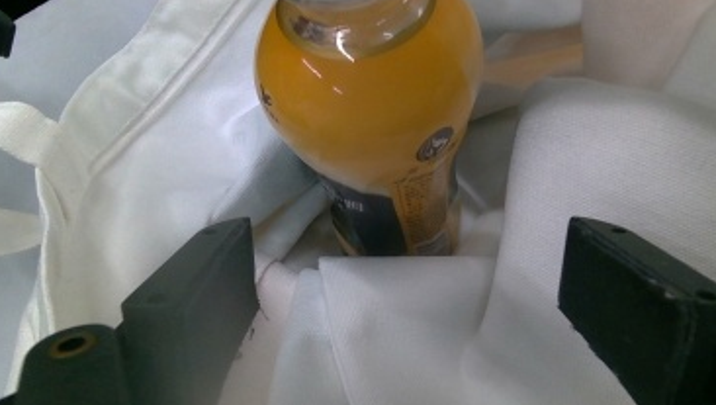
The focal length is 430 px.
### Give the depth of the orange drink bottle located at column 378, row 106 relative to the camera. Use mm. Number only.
95

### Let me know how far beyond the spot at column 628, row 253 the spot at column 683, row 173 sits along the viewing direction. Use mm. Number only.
31

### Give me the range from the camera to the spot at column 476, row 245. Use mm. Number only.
194

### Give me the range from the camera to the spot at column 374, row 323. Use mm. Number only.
133

